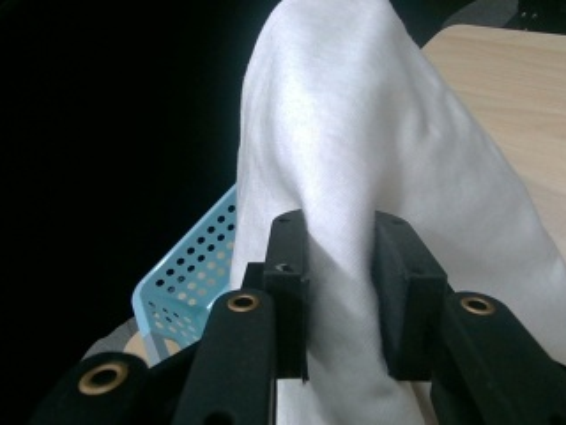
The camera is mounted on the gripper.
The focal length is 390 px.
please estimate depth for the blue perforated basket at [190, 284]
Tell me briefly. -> Roughly 42.0cm.
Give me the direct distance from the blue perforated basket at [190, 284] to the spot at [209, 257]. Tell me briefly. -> About 3.6cm.
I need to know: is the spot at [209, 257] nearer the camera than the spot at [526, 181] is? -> no
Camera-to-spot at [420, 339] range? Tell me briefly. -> 7.3cm, roughly.
